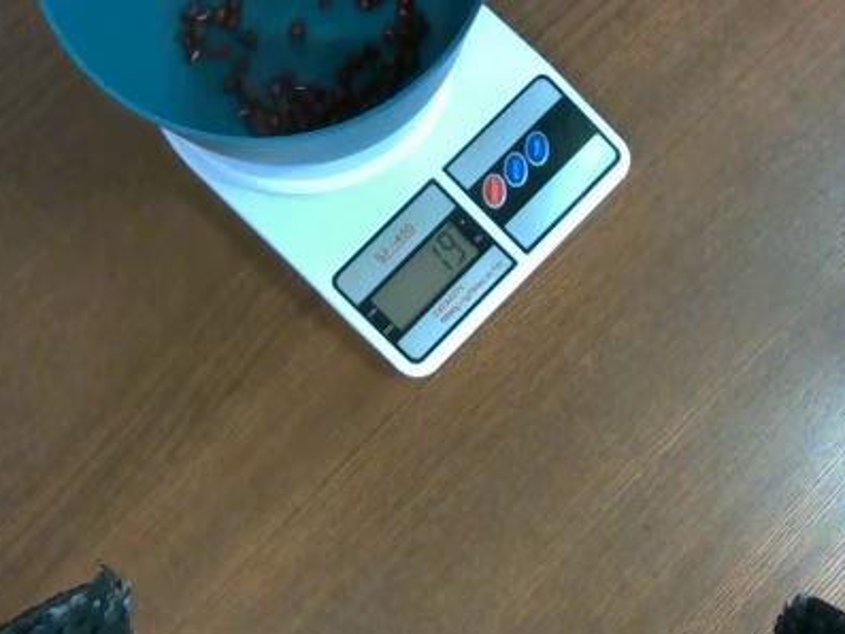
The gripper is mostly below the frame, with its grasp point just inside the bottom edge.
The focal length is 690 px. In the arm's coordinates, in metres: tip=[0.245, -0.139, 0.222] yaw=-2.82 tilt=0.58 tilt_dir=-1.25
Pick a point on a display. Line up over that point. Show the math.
Display: pixel (445, 254)
Going straight down, the gripper lands at: (462, 516)
Gap right in the picture: about -0.009 m
Gap up in the picture: about 0.120 m
Picture right, in the arm's axes = (cos(yaw), sin(yaw)) = (cos(-2.82), sin(-2.82)) = (-0.949, -0.316)
Picture up, in the arm's axes = (-sin(yaw), cos(yaw)) = (0.316, -0.949)
Move = gap right * picture right + gap up * picture up = -0.009 * (-0.949, -0.316) + 0.120 * (0.316, -0.949) = (0.046, -0.111) m
New position = tip + move = (0.245, -0.139) + (0.046, -0.111) = (0.291, -0.250) m
Distance to move = sqrt(0.046^2 + (-0.111)^2) = 0.120 m
Lined up already (within 0.02 m)? 0.120 >= 0.02, so no
